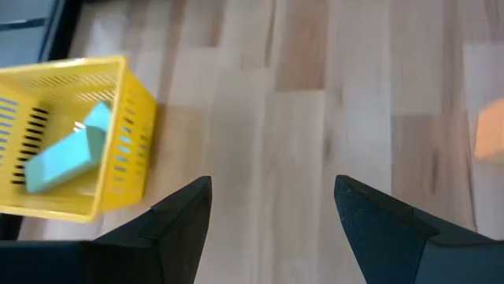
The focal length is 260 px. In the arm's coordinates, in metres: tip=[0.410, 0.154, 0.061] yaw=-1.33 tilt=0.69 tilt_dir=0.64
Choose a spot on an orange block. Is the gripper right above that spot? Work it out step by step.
Orange block: pixel (489, 152)
Spot straight below the gripper: (301, 199)
Gap right in the picture: about 0.107 m
Gap up in the picture: about 0.022 m
Picture right, in the arm's axes = (cos(yaw), sin(yaw)) = (cos(-1.33), sin(-1.33)) = (0.238, -0.971)
Picture up, in the arm's axes = (-sin(yaw), cos(yaw)) = (0.971, 0.238)
Move = gap right * picture right + gap up * picture up = 0.107 * (0.238, -0.971) + 0.022 * (0.971, 0.238) = (0.047, -0.099) m
New position = tip + move = (0.410, 0.154) + (0.047, -0.099) = (0.457, 0.055) m
Length of the move = sqrt(0.047^2 + (-0.099)^2) = 0.110 m
Lined up (within 0.02 m)? 0.110 >= 0.02, so no
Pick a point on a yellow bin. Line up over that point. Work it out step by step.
Yellow bin: pixel (51, 91)
Spot straight below the gripper: (301, 199)
Gap right in the picture: about -0.220 m
Gap up in the picture: about 0.100 m
Picture right, in the arm's axes = (cos(yaw), sin(yaw)) = (cos(-1.33), sin(-1.33)) = (0.238, -0.971)
Picture up, in the arm's axes = (-sin(yaw), cos(yaw)) = (0.971, 0.238)
Move = gap right * picture right + gap up * picture up = -0.220 * (0.238, -0.971) + 0.100 * (0.971, 0.238) = (0.045, 0.237) m
New position = tip + move = (0.410, 0.154) + (0.045, 0.237) = (0.455, 0.391) m
Length of the move = sqrt(0.045^2 + 0.237^2) = 0.241 m
Lined up already (within 0.02 m)? 0.241 >= 0.02, so no
